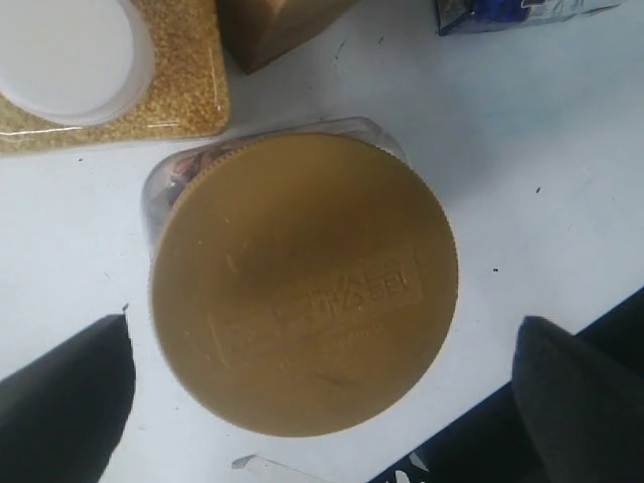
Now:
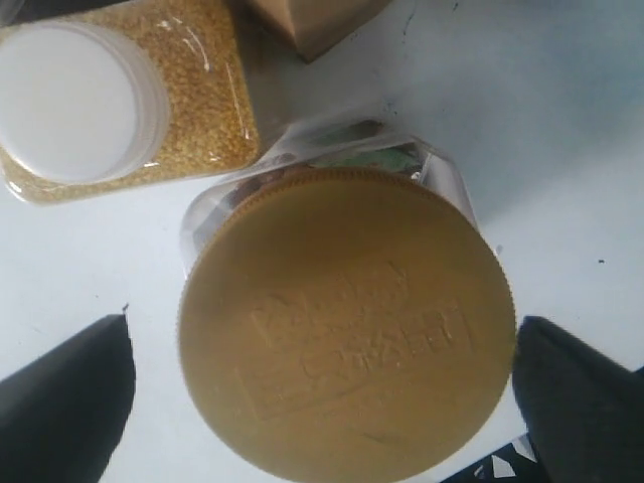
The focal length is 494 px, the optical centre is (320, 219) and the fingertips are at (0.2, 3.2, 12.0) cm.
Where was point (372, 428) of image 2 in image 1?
[333, 371]
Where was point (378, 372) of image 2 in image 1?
[342, 316]
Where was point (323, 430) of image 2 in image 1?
[288, 374]
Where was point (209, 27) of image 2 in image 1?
[194, 0]
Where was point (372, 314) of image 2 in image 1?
[340, 260]
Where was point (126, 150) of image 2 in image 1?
[120, 87]
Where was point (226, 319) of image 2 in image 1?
[202, 263]
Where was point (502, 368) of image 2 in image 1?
[447, 312]
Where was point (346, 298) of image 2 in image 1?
[317, 243]
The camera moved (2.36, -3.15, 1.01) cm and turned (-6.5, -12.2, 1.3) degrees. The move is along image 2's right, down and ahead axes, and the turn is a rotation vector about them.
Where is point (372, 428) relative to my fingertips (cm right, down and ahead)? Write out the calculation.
Same point in image 1: (333, 371)
Lens distortion: small
Corrected for the turn = (333, 371) rotated by (6.5, 12.2, -1.3) degrees = (442, 313)
Shift in y = 313 - 428 = -115 px
Pixels from centre = 313 - 219 = 94 px
Depth = (focal length * move down - pixels from centre * move ahead) / shift = (494 * (-3.15) - 94 * 1.01) / (-115) = (-1556.1 - 94.94) / (-115) = -1651.04 / (-115) = 14.4 cm
Right of the camera = (x - centre x) * depth / focal length = (372 - 320) * 14.4 / 494 = 1.5 cm
Down from the camera = (y - centre y) * depth / focal length = (428 - 219) * 14.4 / 494 = 6.1 cm
From the fingertips = (right, down, depth) - fingertips = (1.5, 6.1, 14.4) - (0.2, 3.2, 12.0) = (1.3, 2.9, 2.4) cm
Would closing now pinch that exact spot? no
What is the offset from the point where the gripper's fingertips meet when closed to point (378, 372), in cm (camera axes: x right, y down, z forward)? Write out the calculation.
Same point in image 1: (342, 316)
Lens distortion: small
Corrected for the turn = (342, 316) rotated by (6.5, 12.2, -1.3) degrees = (451, 259)
Shift in y = 259 - 372 = -113 px
Pixels from centre = 259 - 219 = 40 px
Depth = (focal length * move down - pixels from centre * move ahead) / shift = (494 * (-3.15) - 40 * 1.01) / (-113) = (-1556.1 - 40.4) / (-113) = -1596.5 / (-113) = 14.1 cm
Right of the camera = (x - centre x) * depth / focal length = (378 - 320) * 14.1 / 494 = 1.7 cm
Down from the camera = (y - centre y) * depth / focal length = (372 - 219) * 14.1 / 494 = 4.4 cm
From the fingertips = (right, down, depth) - fingertips = (1.7, 4.4, 14.1) - (0.2, 3.2, 12.0) = (1.5, 1.2, 2.1) cm
Would closing now pinch that exact spot? no
